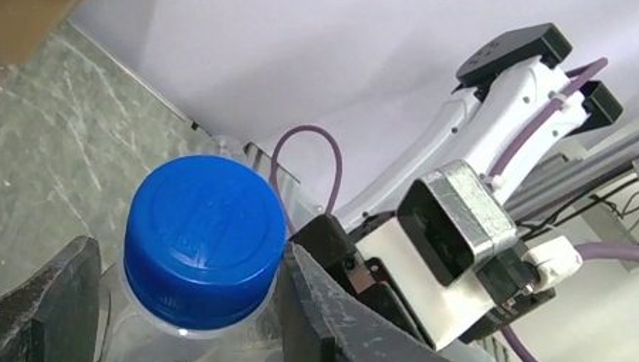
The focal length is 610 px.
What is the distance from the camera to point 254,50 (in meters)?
0.757

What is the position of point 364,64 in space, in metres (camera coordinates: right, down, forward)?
(0.051, -0.141, 0.761)

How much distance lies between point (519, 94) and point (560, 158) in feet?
1.225

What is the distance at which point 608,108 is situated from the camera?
516 millimetres

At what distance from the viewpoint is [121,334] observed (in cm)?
12.2

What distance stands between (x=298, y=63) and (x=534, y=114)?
1.129 ft

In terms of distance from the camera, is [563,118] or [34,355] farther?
[563,118]

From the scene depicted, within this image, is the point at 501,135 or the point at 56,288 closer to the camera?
the point at 56,288

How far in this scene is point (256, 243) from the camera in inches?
4.31

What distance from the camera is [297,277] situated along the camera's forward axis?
12.1 cm

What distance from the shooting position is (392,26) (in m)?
0.731

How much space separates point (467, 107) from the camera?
56.1cm

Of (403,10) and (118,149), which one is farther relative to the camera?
(403,10)

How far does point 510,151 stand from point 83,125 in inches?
16.19

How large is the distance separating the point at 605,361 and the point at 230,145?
3.235 ft

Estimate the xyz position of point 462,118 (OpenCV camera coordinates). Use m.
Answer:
(0.120, -0.054, 0.556)

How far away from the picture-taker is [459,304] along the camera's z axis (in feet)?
0.914

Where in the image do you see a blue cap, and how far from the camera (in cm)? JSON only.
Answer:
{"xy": [205, 220], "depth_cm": 10.8}
